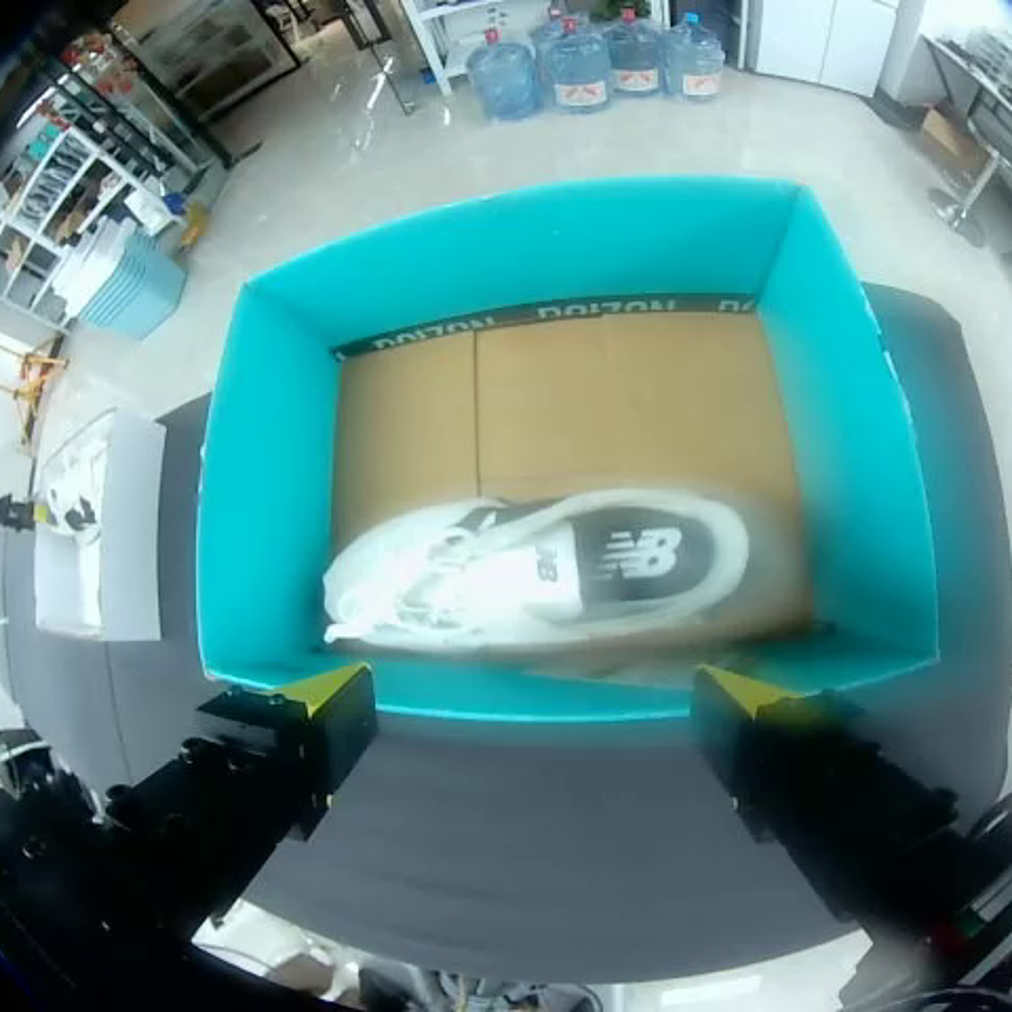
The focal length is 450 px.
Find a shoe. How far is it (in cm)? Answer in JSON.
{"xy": [475, 574], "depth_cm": 24.4}
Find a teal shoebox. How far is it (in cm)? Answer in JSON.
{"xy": [751, 241], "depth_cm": 24.7}
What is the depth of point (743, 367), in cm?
32.4
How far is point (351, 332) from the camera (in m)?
0.350
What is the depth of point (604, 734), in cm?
30.8
